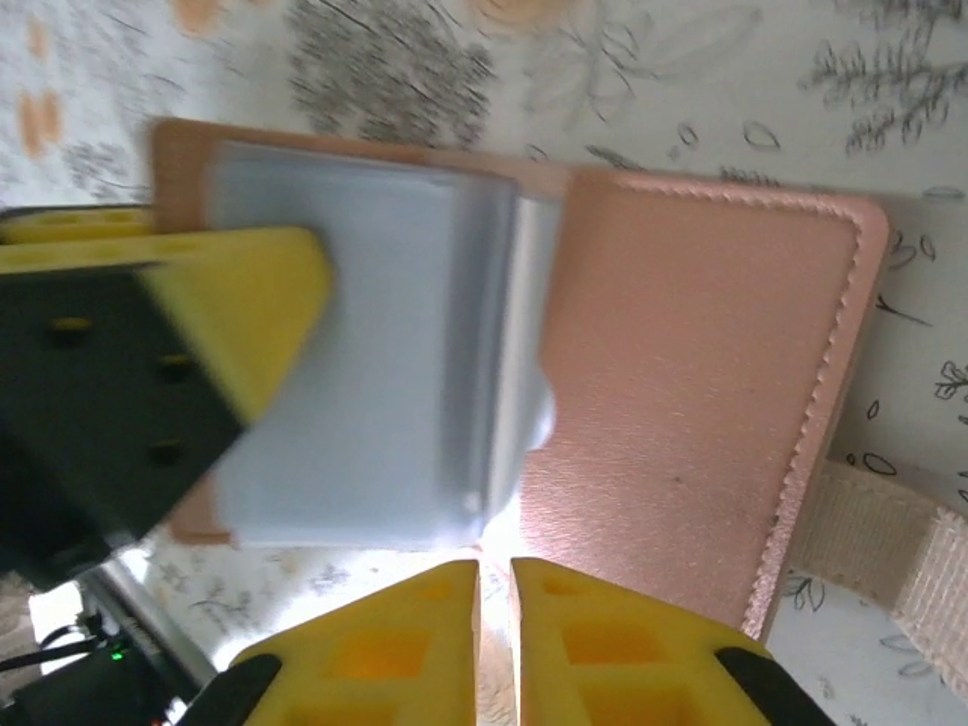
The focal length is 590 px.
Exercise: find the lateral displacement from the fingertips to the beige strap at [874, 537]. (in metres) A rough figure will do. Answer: 0.07 metres to the right.
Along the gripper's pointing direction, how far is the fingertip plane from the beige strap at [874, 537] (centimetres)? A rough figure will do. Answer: Close to 1 centimetre.
